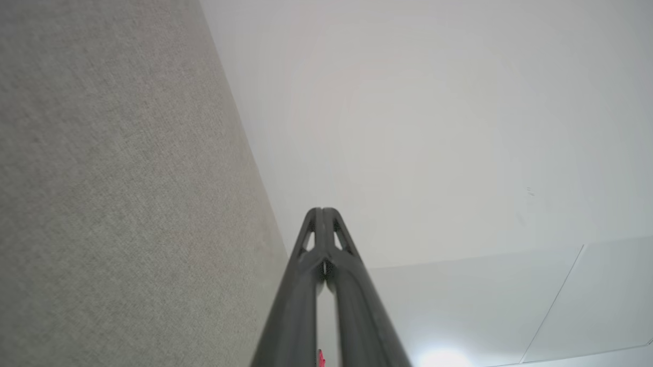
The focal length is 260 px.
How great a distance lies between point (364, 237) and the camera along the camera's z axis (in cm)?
78.5

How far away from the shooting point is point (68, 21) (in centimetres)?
14.3

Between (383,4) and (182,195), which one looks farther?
(383,4)

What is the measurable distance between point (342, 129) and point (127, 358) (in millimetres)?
515

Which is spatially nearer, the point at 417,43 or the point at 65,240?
the point at 65,240

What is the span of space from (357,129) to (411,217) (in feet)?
1.006

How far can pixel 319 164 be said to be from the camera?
25.49 inches

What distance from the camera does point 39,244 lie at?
12.3 cm

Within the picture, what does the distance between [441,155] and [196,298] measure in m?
0.562

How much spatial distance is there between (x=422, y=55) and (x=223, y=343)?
0.545 metres

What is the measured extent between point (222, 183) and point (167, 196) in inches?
3.60

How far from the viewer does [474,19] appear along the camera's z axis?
426 millimetres

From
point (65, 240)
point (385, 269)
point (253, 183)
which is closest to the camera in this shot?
point (65, 240)

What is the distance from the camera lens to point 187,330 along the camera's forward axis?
21.7 centimetres

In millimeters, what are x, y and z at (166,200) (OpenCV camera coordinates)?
(-129, 13, 209)

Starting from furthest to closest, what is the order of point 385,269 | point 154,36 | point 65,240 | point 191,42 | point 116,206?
1. point 385,269
2. point 191,42
3. point 154,36
4. point 116,206
5. point 65,240

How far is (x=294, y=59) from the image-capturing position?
0.508 metres

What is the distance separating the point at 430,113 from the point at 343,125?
188 millimetres

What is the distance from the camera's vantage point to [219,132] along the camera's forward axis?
312 millimetres

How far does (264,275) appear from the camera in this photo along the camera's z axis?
1.277 feet

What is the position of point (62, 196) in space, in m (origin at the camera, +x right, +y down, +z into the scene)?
(-0.142, 0.007, 0.135)

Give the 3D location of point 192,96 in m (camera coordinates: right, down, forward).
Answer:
(-0.138, -0.090, 0.264)

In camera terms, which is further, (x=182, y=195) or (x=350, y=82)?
(x=350, y=82)
